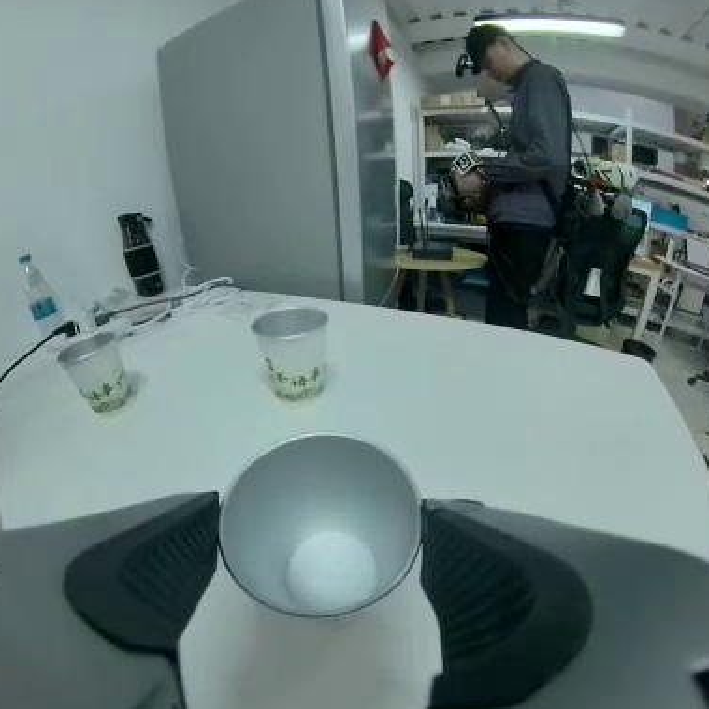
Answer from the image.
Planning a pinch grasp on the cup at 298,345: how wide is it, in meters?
0.06
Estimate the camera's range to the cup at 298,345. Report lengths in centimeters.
25
